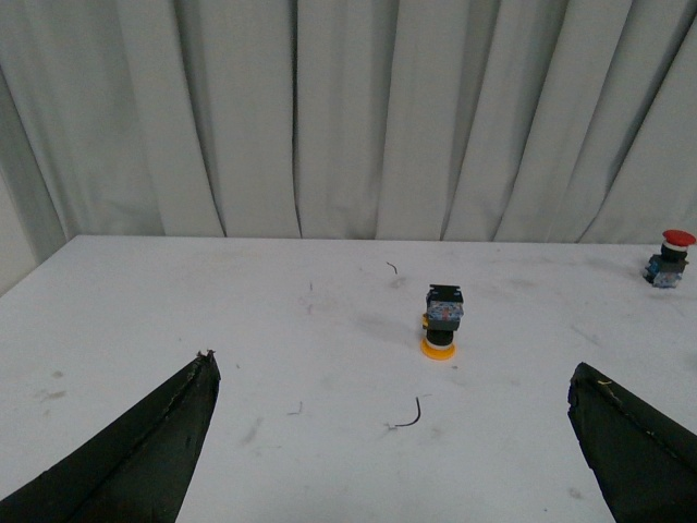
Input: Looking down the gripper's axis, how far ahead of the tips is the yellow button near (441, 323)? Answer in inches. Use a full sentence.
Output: Counting only the direction the gripper points, the yellow button near (441, 323) is ahead of the jaw tips by 11.2 inches.
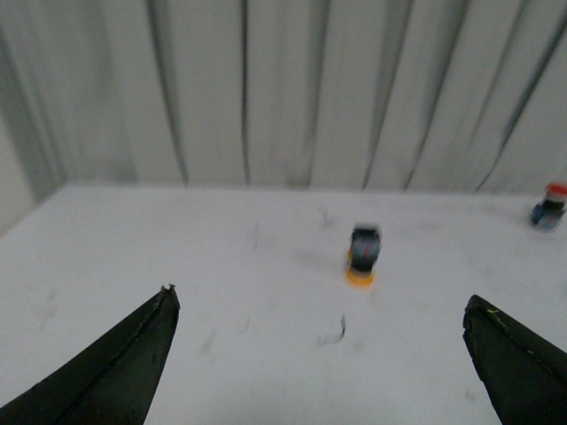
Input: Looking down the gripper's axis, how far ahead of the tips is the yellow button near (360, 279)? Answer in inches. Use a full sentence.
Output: Counting only the direction the gripper points, the yellow button near (360, 279) is ahead of the jaw tips by 11.3 inches.
